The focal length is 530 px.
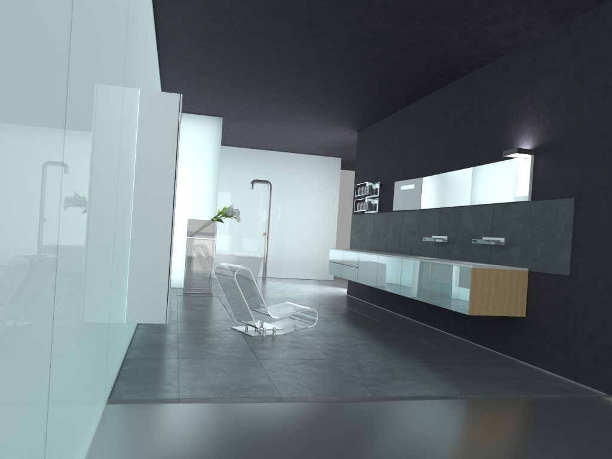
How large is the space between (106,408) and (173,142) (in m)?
2.51

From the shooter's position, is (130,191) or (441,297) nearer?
(130,191)

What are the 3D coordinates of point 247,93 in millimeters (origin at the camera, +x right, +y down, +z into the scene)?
(-1058, -2650, 9520)

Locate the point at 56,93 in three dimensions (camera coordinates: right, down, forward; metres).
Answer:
(-0.82, -0.49, 1.74)

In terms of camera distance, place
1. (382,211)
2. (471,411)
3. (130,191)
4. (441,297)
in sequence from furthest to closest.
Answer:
1. (382,211)
2. (441,297)
3. (130,191)
4. (471,411)

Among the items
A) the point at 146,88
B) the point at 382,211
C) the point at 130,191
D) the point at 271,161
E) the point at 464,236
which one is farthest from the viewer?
the point at 271,161

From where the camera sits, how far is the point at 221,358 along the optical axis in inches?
211

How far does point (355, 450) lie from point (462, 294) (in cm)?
323

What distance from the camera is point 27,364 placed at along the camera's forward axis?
5.25 ft

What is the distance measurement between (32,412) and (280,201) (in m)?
14.2

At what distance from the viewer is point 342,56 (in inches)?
286

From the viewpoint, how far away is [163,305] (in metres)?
5.09

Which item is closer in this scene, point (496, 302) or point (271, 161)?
point (496, 302)

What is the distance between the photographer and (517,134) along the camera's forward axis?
646 centimetres

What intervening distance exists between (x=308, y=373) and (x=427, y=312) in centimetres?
396

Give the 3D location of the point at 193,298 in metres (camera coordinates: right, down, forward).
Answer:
(-2.10, 1.08, 9.92)

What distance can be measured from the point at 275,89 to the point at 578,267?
19.0 feet

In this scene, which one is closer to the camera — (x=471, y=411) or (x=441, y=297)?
(x=471, y=411)

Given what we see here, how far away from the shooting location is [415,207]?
8972 mm

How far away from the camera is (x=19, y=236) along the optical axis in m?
1.43

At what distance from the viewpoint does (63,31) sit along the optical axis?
178 centimetres

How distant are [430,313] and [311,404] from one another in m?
4.64

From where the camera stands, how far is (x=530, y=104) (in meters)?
6.26
